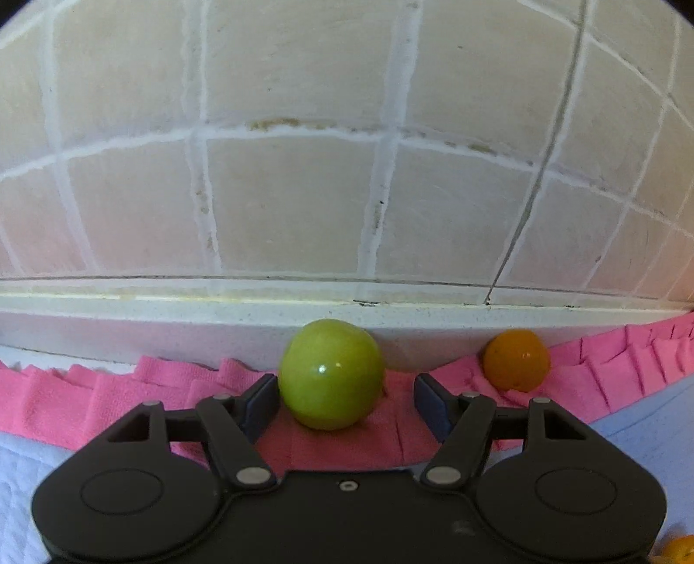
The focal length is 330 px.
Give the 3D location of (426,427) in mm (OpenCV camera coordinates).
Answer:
(36, 65, 133)

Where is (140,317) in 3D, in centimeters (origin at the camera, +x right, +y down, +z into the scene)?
(-10.8, 1.7, 14.4)

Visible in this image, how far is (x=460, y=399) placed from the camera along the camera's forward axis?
10.5 cm

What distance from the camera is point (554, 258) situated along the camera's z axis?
16.0cm

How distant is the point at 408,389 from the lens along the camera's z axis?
0.154 meters

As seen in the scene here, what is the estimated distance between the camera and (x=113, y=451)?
5.3cm

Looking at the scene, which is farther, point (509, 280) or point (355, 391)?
point (509, 280)

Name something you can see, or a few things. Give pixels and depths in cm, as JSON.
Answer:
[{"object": "tiled wall", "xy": [303, 195], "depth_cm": 12.9}, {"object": "pink ruffled cloth", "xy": [172, 382], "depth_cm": 13.4}, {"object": "green fruit", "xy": [331, 373], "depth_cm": 12.2}]

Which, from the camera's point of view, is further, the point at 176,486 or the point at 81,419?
the point at 81,419

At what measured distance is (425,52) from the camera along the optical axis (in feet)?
0.304

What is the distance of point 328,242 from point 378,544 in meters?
0.122

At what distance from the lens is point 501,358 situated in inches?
6.16

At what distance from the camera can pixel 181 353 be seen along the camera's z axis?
15.6cm

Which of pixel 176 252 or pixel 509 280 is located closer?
pixel 176 252

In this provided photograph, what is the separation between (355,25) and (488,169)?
80 millimetres

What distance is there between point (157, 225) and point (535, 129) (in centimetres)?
17.2

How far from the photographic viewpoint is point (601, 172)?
123mm

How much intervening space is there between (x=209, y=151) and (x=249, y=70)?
3.6 centimetres
